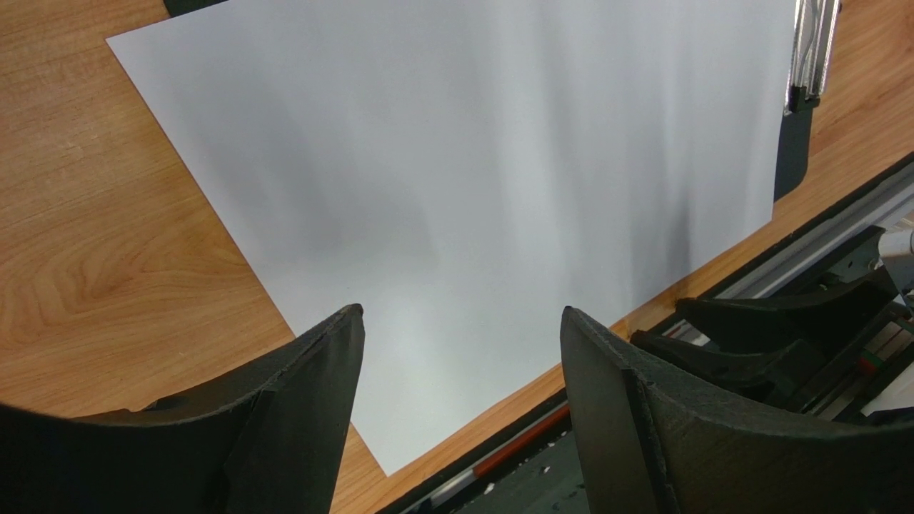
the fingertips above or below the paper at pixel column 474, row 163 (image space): Below
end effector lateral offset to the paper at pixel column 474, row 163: Right: 0.5 cm
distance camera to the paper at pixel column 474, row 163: 19.1 cm
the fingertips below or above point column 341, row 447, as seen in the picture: Above
